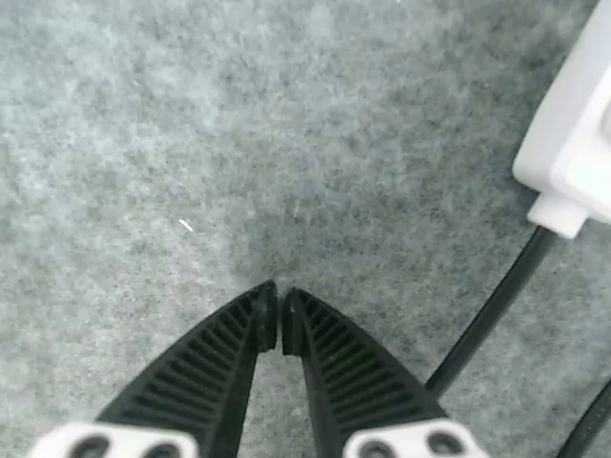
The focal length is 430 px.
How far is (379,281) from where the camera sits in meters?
0.115

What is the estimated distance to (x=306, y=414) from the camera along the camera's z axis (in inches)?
4.94

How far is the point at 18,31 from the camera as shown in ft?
0.352

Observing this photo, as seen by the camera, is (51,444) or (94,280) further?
(94,280)

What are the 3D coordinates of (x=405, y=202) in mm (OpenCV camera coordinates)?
(27, -5, 111)

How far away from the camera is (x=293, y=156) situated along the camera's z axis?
4.33 inches

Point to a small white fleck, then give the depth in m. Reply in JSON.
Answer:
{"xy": [184, 224], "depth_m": 0.115}

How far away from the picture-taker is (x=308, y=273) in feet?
0.380

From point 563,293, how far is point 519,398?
32 mm

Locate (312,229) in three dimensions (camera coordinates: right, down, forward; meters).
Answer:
(0.003, 0.002, 0.113)

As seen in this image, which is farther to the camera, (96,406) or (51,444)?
(96,406)

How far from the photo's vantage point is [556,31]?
0.101 m

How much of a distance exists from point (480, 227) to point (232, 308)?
0.218ft

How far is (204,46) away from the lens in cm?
10.6

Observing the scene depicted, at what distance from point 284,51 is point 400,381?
80 mm

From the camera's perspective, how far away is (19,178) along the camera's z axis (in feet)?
0.376

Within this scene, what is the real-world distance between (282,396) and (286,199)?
0.057 metres

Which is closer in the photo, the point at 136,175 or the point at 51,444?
the point at 51,444
